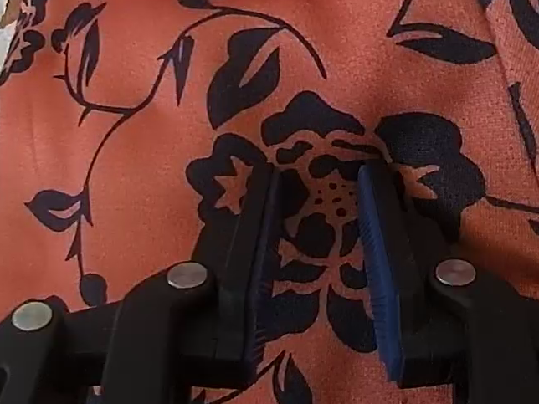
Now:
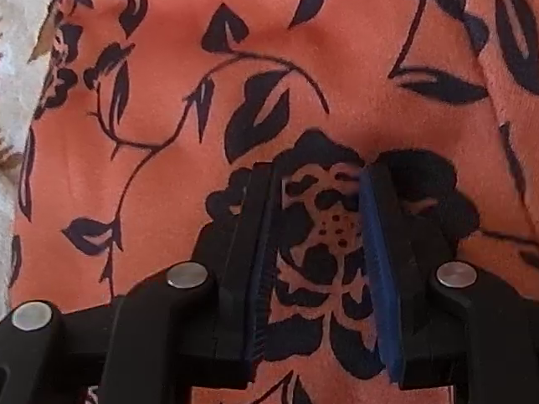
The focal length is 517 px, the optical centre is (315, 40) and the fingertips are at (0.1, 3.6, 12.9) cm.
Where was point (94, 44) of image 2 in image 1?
[64, 5]
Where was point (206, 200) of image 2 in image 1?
[187, 169]
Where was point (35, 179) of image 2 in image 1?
out of view
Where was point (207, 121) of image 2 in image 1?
[186, 81]
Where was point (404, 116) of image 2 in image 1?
[406, 77]
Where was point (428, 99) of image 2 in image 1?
[431, 57]
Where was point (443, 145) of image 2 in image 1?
[447, 107]
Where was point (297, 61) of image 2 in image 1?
[286, 18]
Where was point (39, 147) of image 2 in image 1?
[2, 114]
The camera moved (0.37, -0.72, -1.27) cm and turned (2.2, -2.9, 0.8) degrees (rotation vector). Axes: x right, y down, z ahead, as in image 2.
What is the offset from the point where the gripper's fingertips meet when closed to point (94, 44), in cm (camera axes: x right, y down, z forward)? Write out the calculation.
Match in image 1: (64, 5)
Lens distortion: too large to triangulate
Depth by eye ≈ 21.1 cm
Right of the camera ≈ -9.6 cm
Down from the camera ≈ 0.2 cm
Offset = (right, down, depth) - fingertips = (-9.6, 0.2, 21.1) - (0.1, 3.6, 12.9) = (-9.7, -3.4, 8.2) cm
Between the fingers? no
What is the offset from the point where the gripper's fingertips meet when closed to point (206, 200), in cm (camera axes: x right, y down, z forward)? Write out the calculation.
Match in image 1: (187, 169)
Lens distortion: too large to triangulate
Depth by eye ≈ 14.3 cm
Right of the camera ≈ -3.2 cm
Down from the camera ≈ 4.7 cm
Offset = (right, down, depth) - fingertips = (-3.2, 4.7, 14.3) - (0.1, 3.6, 12.9) = (-3.3, 1.1, 1.4) cm
Between the fingers? maybe
